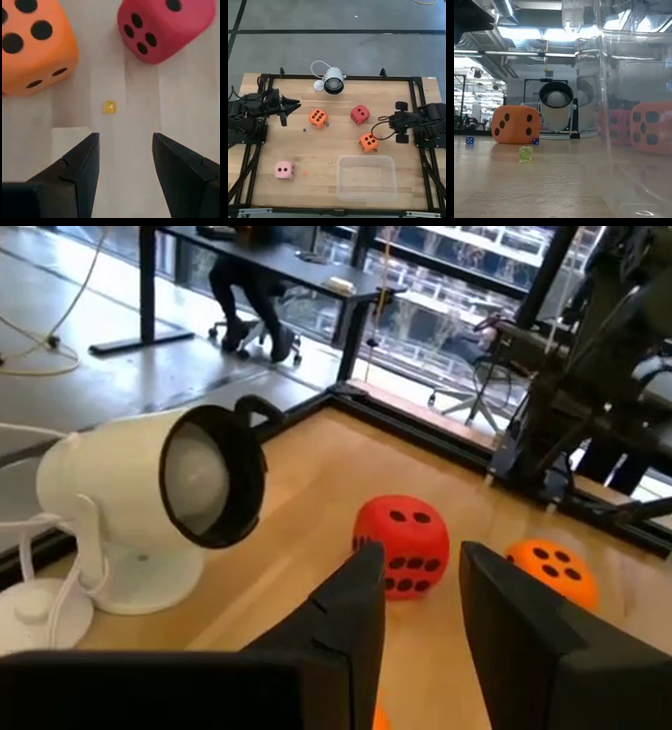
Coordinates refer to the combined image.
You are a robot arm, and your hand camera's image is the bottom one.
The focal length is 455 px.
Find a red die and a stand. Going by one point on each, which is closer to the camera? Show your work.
Red die: pixel (401, 547), depth ≈ 46.4 cm
Stand: pixel (147, 519), depth ≈ 32.2 cm
Compare the depths: 32.2 < 46.4
Closer: stand
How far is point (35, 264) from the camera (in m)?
3.882
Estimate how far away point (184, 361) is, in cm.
319.9
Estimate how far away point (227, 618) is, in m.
0.433
